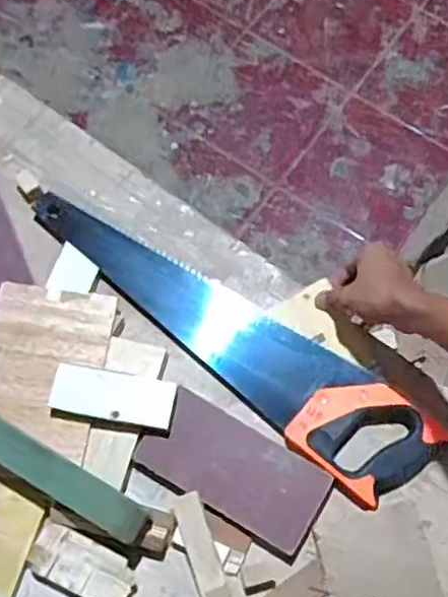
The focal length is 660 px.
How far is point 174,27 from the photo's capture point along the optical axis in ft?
5.62

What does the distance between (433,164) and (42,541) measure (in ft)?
3.90

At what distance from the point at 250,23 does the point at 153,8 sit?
249 millimetres

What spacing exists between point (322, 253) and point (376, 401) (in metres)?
0.77

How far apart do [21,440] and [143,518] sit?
0.14 metres

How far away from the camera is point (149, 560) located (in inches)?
25.80

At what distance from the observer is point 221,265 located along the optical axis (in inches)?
30.73

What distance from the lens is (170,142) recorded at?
5.148 feet

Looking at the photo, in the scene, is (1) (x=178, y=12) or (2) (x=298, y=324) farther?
(1) (x=178, y=12)

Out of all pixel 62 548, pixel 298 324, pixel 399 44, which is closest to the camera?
pixel 62 548

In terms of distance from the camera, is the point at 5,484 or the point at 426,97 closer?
the point at 5,484

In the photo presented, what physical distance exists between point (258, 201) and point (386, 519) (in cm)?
94.1

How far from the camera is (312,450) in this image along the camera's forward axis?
67.7 cm

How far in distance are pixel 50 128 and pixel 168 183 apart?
25.51 inches

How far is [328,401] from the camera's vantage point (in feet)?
2.27

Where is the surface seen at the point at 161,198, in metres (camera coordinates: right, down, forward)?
(-0.075, -0.120, 0.826)

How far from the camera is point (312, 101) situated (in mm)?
1579

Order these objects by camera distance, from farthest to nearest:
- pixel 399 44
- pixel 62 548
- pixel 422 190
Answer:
pixel 399 44, pixel 422 190, pixel 62 548

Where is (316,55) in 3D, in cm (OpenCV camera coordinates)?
(22.6, -58.6, 164.6)

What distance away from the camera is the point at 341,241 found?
1.43m

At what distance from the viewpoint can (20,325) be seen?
0.74 metres

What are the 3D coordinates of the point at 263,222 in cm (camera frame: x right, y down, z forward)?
(8.7, -16.2, 145.1)

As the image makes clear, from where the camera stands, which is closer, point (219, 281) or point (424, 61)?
point (219, 281)
